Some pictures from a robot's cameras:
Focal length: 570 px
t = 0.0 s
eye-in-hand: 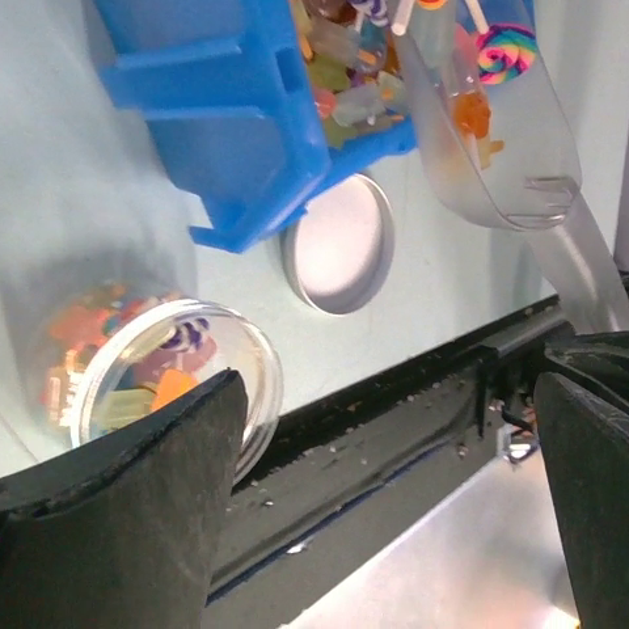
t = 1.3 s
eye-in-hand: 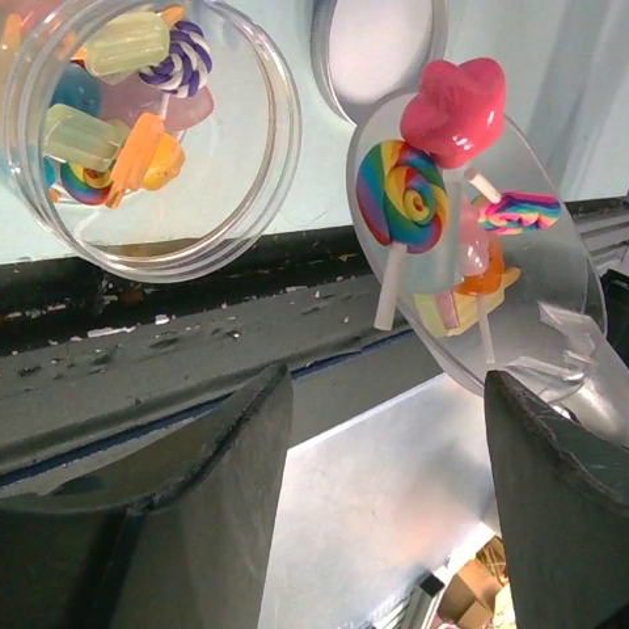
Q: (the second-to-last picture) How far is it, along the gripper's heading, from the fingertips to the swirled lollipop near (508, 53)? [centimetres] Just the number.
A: 11.1
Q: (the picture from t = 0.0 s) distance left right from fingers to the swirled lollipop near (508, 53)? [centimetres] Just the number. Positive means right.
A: 4.2
